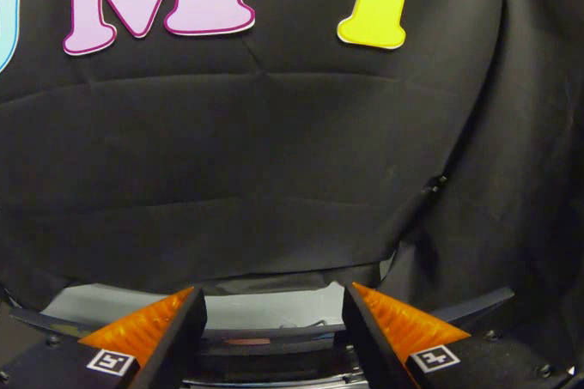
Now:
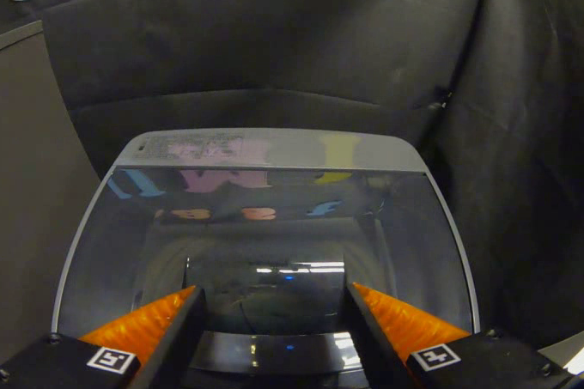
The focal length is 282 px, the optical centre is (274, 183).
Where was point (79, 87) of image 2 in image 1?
[46, 194]
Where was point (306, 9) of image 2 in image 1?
[291, 112]
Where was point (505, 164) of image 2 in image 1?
[494, 255]
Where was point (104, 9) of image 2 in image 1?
[53, 112]
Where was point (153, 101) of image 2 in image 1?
[127, 213]
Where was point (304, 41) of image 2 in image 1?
[289, 149]
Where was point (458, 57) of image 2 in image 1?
[455, 141]
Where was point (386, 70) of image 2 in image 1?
[378, 168]
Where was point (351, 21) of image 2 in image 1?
[344, 122]
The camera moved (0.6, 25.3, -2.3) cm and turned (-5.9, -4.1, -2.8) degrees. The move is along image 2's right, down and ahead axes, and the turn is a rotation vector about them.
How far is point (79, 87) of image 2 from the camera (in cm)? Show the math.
Same point in image 1: (46, 194)
Lens distortion: too large to triangulate
Depth by eye ≈ 59.7 cm
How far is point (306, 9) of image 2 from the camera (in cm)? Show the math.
Same point in image 1: (291, 112)
Lens distortion: too large to triangulate
Depth by eye ≈ 53.0 cm
